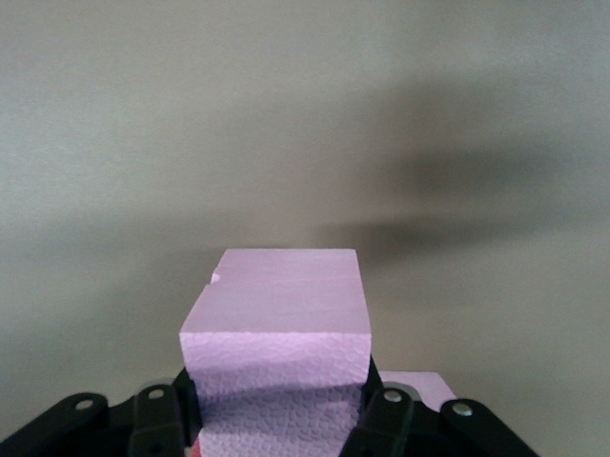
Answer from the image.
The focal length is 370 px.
When you look at this photo, can you tell me which of the two, the spot at (232, 361) or the spot at (54, 54), is positioned farther away from the camera that took it?
(A) the spot at (54, 54)
(B) the spot at (232, 361)
A
Figure out whether the spot at (366, 30) or the matte pink foam cube located at (276, 333) is nearer the camera.
(A) the spot at (366, 30)
(B) the matte pink foam cube located at (276, 333)
B
I want to know how far the spot at (241, 118) is from the camera.
(A) 25 cm
(B) 46 cm
A
Depth reading at the spot at (423, 387)?
(A) 29 cm
(B) 15 cm
A
distance from camera to the spot at (286, 216)?
(A) 5 cm
(B) 9 cm
(C) 27 cm
(D) 16 cm
C
From this vantage point, how far off is the spot at (184, 316)?
(A) 28 cm
(B) 13 cm
(C) 6 cm
(D) 59 cm
A
